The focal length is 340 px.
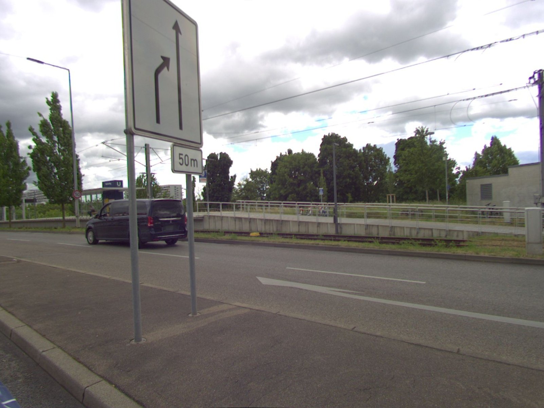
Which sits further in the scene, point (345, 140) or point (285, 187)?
point (345, 140)

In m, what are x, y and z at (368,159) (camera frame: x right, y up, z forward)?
(13.00, 5.86, 46.85)

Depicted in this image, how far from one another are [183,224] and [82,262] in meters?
3.58

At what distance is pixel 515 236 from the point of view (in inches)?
546

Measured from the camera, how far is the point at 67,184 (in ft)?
80.8

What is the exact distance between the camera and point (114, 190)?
33.2 meters

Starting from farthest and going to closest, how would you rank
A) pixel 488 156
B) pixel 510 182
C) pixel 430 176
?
pixel 488 156, pixel 430 176, pixel 510 182

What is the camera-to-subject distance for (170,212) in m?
11.6

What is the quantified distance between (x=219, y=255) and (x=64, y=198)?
64.0 ft

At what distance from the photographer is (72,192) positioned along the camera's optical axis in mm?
24805

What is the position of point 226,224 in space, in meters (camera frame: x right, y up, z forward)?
(-3.07, -1.34, 22.68)

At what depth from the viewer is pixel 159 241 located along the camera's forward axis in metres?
11.6

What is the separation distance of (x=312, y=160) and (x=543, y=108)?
1052 inches

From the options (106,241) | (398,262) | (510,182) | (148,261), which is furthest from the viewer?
(510,182)

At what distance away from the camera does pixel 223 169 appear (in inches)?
2251

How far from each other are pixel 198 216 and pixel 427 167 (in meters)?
24.5

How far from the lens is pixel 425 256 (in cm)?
957

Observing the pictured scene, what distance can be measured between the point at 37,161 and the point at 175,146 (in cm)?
2587

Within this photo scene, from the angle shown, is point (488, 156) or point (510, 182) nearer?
point (510, 182)

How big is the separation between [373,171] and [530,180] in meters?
22.3

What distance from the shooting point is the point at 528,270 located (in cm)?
767

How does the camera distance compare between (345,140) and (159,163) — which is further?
(345,140)

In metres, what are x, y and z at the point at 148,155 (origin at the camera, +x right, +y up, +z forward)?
(-11.36, 4.29, 30.44)
